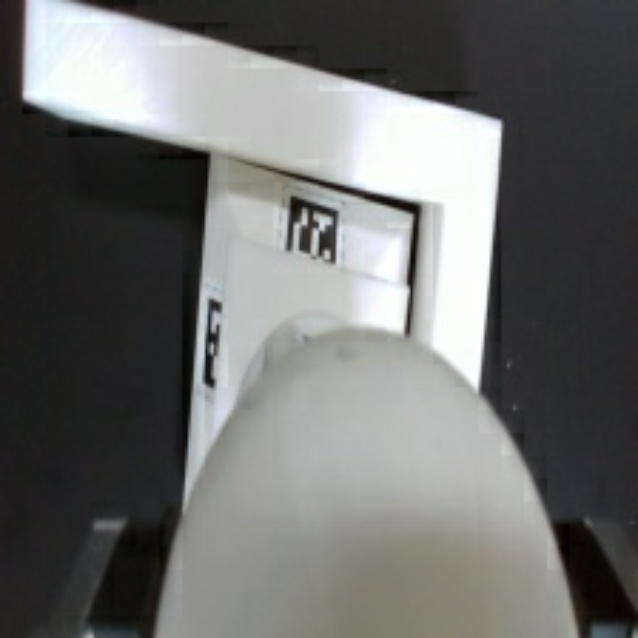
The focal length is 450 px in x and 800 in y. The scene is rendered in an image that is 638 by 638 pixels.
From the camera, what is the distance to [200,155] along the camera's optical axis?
18.8 cm

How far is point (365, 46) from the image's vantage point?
19.1 cm

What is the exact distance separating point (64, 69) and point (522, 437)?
20.4cm

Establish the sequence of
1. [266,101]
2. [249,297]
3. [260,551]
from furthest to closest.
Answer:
[266,101] → [249,297] → [260,551]

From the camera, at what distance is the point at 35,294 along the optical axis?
0.610 ft

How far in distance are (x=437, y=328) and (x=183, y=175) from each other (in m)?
0.109

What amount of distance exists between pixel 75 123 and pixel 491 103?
174mm

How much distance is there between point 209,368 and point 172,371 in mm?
23

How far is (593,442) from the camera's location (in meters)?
0.213

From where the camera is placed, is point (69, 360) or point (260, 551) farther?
point (69, 360)

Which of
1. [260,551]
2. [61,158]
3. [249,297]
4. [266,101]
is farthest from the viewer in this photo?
[61,158]

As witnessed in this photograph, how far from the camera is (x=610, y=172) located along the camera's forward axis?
205 millimetres

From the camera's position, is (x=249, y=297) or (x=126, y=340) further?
(x=126, y=340)

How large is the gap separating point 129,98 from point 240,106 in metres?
0.037

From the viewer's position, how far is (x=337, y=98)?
161 mm

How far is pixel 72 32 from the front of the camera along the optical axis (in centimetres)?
15.1

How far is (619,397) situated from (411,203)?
11.7cm

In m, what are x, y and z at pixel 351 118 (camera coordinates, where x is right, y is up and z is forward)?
(0.010, 0.040, 0.162)

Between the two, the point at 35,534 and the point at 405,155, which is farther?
the point at 35,534

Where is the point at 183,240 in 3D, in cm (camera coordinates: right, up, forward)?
(-5.9, 1.7, 19.0)

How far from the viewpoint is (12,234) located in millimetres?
183

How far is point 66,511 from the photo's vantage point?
19.3 cm

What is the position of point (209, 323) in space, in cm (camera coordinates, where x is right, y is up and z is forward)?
(-4.6, -0.2, 18.0)
